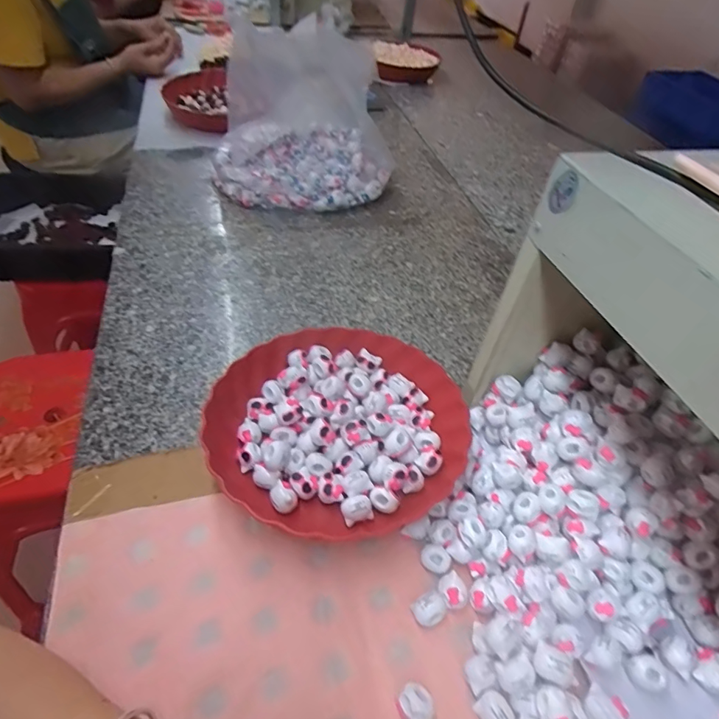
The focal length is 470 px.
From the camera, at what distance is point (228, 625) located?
35.3 centimetres

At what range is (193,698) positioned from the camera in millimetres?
319

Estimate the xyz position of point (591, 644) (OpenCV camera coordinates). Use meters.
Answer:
(0.169, 0.208, 0.341)

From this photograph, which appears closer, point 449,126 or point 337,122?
point 337,122

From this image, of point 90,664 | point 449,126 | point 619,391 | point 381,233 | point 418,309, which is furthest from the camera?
point 449,126

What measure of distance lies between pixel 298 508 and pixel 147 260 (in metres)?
0.429

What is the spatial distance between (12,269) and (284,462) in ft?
2.407

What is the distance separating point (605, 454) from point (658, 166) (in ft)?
0.714

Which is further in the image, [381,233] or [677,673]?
[381,233]

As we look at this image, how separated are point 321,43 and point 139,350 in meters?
1.125

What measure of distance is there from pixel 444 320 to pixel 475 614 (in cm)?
36.0

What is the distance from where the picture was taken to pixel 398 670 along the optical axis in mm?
342

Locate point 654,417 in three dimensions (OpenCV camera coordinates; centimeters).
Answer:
(25.0, 4.9, 39.6)

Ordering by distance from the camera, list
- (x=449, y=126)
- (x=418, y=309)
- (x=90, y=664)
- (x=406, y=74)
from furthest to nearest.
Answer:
(x=406, y=74)
(x=449, y=126)
(x=418, y=309)
(x=90, y=664)

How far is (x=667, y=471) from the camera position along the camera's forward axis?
370 millimetres

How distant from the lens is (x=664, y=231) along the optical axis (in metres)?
0.258

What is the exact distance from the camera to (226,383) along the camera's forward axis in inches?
17.85

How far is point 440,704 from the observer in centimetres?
32.8

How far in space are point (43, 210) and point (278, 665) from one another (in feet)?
3.502

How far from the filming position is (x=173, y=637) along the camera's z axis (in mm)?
343

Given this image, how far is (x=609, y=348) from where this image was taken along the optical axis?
0.438 metres

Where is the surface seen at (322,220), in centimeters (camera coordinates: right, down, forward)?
(-6.1, -22.7, 76.5)

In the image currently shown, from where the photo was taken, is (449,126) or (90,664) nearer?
(90,664)
